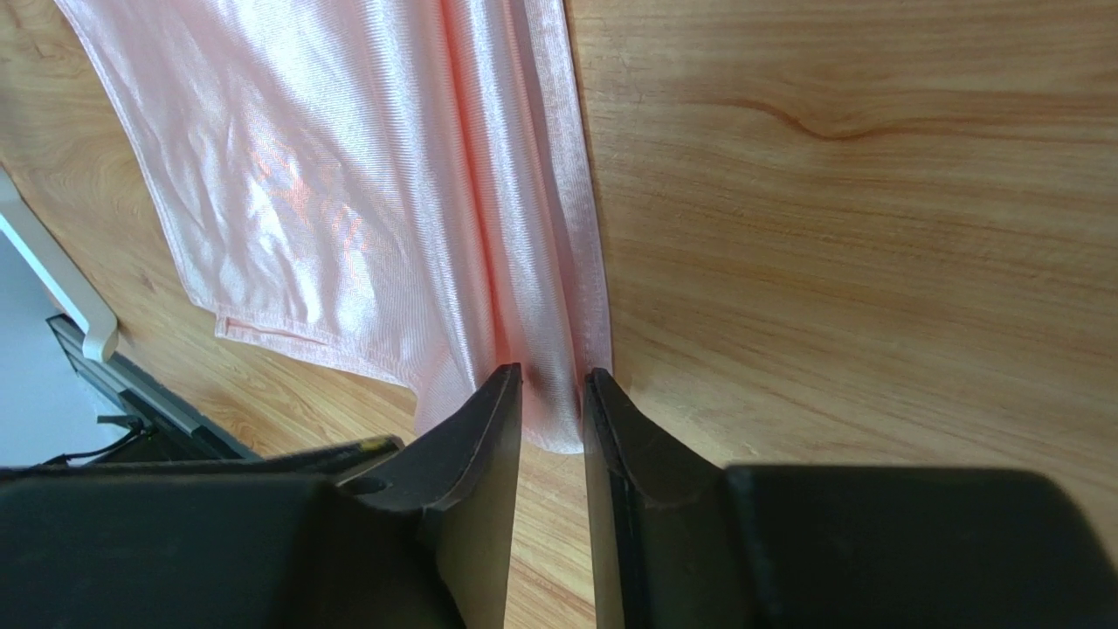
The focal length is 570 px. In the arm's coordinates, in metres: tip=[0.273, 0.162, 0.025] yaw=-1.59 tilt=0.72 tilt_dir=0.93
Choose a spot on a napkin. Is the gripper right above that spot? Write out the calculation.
Napkin: pixel (355, 197)
Going straight down, the gripper lands at: (567, 363)
Offset right in the image ≈ -0.091 m
Offset up in the image ≈ 0.031 m
Image right, in the arm's axes = (cos(yaw), sin(yaw)) = (cos(-1.59), sin(-1.59)) = (-0.019, -1.000)
Image up, in the arm's axes = (-sin(yaw), cos(yaw)) = (1.000, -0.019)
Move = offset right × image right + offset up × image up = -0.091 × (-0.019, -1.000) + 0.031 × (1.000, -0.019) = (0.033, 0.090) m
Goal = tip + move = (0.273, 0.162) + (0.033, 0.090) = (0.306, 0.252) m
Length of the move = √(0.033² + 0.090²) = 0.096 m
Lined up (within 0.02 m)? 0.096 ≥ 0.02, so no
